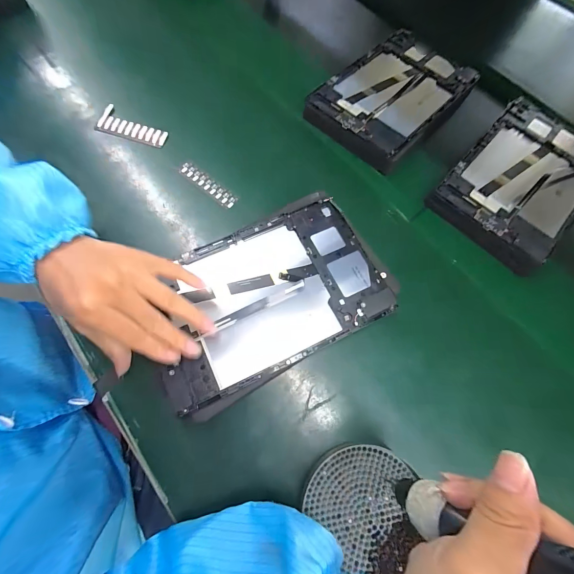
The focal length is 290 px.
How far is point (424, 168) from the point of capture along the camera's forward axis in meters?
0.386

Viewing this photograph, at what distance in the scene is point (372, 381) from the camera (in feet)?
0.964

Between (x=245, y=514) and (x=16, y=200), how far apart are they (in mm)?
300

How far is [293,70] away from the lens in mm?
621

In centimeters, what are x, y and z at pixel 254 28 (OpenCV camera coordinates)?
(-6.2, -49.3, 54.4)

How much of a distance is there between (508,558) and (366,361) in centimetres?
17.9

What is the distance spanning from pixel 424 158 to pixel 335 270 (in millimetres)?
222

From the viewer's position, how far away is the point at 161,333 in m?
0.235

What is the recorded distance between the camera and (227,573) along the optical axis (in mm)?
205

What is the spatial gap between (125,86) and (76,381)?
2.535 feet

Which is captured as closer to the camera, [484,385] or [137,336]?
[137,336]

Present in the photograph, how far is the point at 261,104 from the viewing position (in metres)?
0.700

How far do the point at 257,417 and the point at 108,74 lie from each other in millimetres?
905

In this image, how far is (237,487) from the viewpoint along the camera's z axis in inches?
10.26

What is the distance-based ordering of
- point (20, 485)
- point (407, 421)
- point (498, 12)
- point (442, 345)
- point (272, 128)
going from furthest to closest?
point (498, 12)
point (272, 128)
point (442, 345)
point (407, 421)
point (20, 485)

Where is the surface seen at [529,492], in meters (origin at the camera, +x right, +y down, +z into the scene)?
(0.112, 0.095, 0.136)

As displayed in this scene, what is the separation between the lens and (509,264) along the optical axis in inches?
13.77

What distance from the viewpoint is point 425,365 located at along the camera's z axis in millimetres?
300

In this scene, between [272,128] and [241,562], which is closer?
[241,562]

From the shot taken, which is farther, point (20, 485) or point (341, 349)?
point (341, 349)

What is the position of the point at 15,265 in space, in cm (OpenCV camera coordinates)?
(-21.3, -1.7, 21.9)

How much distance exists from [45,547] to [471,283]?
1.541ft

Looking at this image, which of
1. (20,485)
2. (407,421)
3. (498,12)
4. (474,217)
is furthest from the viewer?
(498,12)
